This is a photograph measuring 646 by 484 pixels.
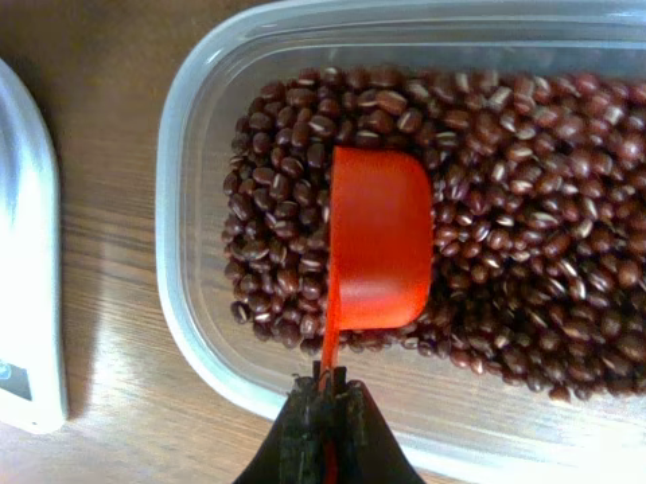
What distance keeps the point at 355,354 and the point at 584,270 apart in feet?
0.346

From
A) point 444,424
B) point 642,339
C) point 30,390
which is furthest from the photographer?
point 30,390

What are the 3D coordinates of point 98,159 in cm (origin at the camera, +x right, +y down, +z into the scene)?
(-12.1, -4.5, 24.0)

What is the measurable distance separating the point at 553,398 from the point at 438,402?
67 millimetres

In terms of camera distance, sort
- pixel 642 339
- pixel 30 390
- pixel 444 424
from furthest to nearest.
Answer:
1. pixel 30 390
2. pixel 444 424
3. pixel 642 339

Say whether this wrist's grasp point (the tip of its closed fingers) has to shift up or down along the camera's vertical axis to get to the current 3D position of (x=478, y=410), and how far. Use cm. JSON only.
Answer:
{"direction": "down", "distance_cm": 3.7}

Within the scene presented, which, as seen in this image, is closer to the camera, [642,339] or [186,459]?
[642,339]

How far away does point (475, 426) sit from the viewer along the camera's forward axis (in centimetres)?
18.3

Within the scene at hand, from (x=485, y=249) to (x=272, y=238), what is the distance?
0.226 ft

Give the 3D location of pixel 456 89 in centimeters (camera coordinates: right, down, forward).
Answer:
(3.9, -4.5, 12.6)

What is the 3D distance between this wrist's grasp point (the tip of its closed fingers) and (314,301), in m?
0.052

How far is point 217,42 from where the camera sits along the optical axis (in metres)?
0.120

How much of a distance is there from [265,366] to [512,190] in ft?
0.460

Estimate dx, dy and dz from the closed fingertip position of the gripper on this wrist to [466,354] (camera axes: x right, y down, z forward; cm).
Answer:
(4.4, 0.2, 4.6)

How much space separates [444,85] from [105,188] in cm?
19.3

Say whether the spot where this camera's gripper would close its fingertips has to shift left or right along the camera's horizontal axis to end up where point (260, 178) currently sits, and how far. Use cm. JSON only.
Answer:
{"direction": "left", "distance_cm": 2.4}

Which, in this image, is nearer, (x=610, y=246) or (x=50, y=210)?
(x=610, y=246)

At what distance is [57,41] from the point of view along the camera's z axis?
0.791 feet

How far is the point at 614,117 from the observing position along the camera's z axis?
0.111 metres

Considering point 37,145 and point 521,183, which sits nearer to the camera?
point 521,183

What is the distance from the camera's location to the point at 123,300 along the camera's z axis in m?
0.247

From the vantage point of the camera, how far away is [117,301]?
249 mm

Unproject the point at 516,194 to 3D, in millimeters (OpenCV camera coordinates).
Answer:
(57, -14, 125)

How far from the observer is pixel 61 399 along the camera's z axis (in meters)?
0.267

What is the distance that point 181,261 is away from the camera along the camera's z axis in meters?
0.138

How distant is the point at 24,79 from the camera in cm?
25.3

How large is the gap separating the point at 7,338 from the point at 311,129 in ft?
0.753
